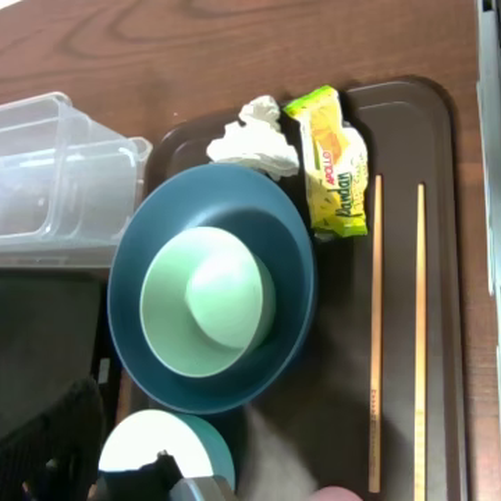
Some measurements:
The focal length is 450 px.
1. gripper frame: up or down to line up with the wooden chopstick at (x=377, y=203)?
down
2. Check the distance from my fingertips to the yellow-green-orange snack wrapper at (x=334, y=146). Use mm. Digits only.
302
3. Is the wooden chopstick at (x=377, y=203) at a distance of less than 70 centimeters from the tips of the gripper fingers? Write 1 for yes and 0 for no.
1
